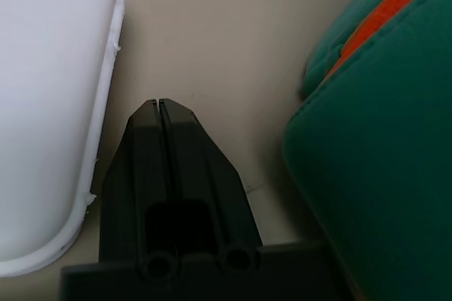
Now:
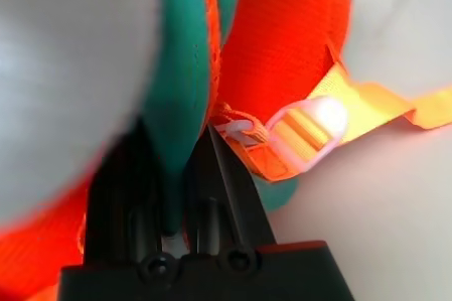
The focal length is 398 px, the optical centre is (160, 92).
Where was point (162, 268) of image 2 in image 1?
on the gripper
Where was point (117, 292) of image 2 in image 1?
on the gripper
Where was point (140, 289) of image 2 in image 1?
on the gripper
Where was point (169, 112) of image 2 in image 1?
moved
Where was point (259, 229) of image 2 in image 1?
on the gripper
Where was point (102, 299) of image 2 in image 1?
on the gripper
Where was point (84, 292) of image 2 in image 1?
on the gripper
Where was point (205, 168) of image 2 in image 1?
on the gripper
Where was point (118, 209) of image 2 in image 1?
on the gripper
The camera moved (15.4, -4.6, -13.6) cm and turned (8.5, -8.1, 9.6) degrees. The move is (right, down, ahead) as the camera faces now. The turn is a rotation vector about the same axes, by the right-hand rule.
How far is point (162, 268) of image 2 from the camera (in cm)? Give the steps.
Match in image 1: it moves with the camera, so can't triangulate
Depth by eye ≈ 6.9 cm
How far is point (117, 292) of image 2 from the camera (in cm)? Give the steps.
Match in image 1: it moves with the camera, so can't triangulate
Depth by eye ≈ 6.5 cm
